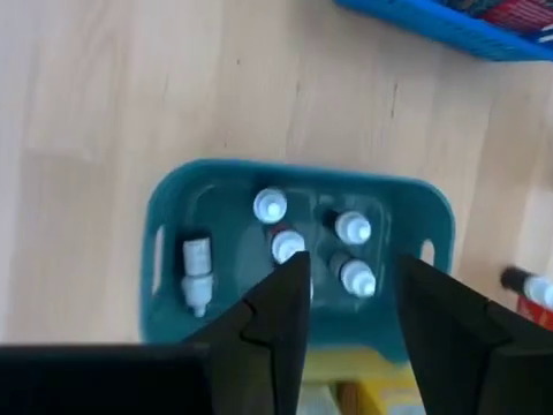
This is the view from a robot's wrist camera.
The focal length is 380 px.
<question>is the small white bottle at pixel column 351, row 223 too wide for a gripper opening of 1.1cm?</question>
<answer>yes</answer>
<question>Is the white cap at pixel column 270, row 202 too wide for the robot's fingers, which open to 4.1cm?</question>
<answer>no</answer>
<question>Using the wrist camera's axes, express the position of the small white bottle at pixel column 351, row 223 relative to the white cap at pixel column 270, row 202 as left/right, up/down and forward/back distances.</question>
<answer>right: 4.3cm, then down: 1.1cm, then forward: 1.3cm</answer>
